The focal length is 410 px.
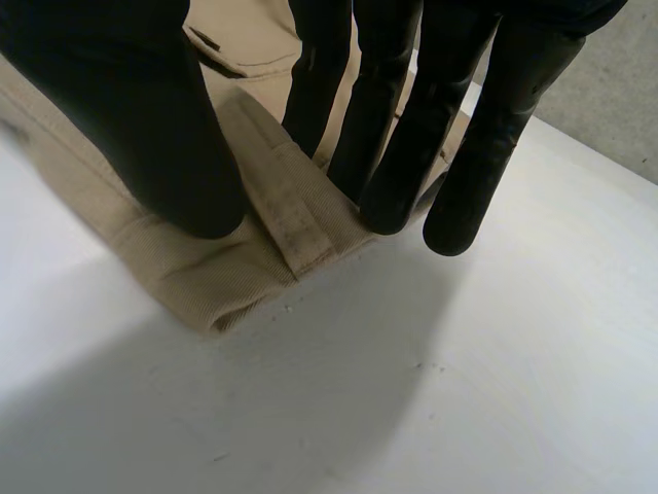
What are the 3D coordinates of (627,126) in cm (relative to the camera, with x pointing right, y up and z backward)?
(38.5, 15.0, -51.0)

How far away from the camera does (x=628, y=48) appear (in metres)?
0.484

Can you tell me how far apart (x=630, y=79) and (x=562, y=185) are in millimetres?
199

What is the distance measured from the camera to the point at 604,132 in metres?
0.526

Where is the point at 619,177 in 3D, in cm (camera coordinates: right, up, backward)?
(35.4, 7.9, -48.2)

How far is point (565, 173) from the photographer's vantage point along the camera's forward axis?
44.7 centimetres

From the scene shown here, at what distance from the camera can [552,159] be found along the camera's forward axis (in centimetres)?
46.4

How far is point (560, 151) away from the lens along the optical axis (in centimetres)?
48.3

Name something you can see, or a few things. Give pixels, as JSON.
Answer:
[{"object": "waistband", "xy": [293, 221]}]

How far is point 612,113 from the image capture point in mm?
514

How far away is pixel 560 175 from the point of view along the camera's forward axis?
44.0 cm

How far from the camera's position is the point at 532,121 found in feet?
1.715

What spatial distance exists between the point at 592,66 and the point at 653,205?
191 mm
